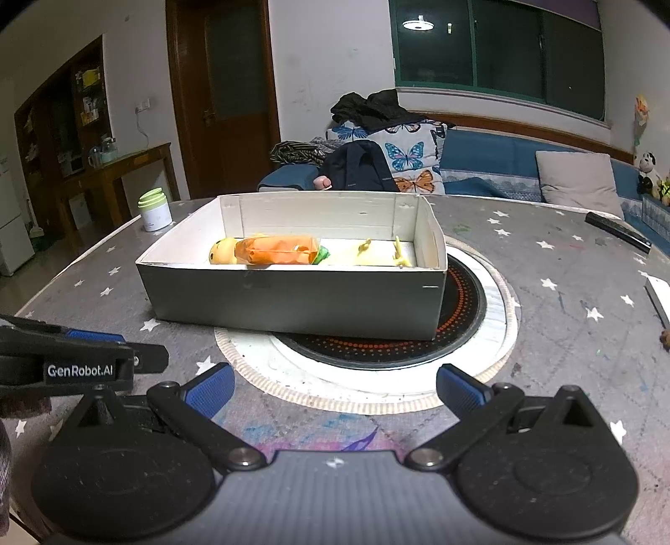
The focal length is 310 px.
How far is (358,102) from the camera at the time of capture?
5.137 ft

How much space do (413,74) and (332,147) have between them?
130.0 centimetres

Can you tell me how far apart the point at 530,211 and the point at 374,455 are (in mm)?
605

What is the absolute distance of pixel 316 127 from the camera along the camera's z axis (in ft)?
6.088

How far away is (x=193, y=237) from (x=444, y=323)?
11.93 inches

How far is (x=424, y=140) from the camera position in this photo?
1.469m

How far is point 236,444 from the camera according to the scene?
0.060m

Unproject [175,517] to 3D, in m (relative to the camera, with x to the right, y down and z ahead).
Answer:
(-0.026, 0.036, 0.035)

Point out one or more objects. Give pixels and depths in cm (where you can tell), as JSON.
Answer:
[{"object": "orange packet", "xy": [277, 250], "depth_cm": 23.6}, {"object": "remote", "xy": [618, 229]}, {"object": "green lid", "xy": [152, 198], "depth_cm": 51.5}, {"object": "pale yellow toy", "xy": [400, 260]}, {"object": "round hob", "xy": [461, 302], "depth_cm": 29.7}]

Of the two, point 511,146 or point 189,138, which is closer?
point 511,146

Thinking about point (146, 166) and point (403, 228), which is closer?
point (403, 228)

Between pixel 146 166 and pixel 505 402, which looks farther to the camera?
pixel 146 166

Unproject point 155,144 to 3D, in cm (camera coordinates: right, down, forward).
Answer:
(-149.8, -121.2, 205.6)

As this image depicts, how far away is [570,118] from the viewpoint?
1726mm

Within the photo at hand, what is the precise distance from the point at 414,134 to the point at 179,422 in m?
1.697

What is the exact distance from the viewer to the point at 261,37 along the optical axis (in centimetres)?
163.6

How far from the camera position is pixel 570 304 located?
0.268 m

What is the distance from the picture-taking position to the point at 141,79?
5.685 ft
